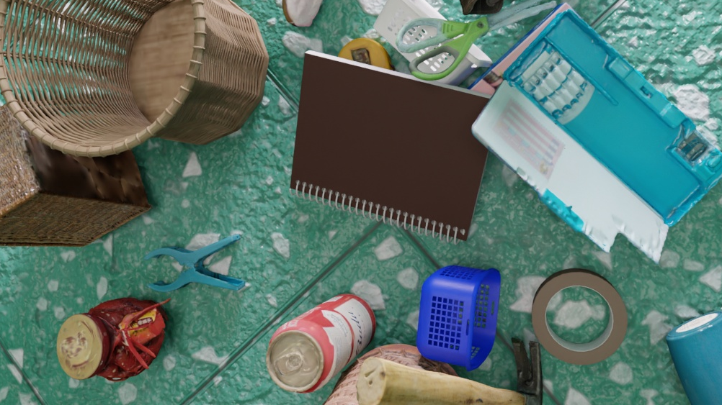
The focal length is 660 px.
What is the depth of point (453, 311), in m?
0.641
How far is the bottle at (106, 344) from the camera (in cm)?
75.5
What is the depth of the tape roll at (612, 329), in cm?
68.2
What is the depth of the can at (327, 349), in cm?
66.9
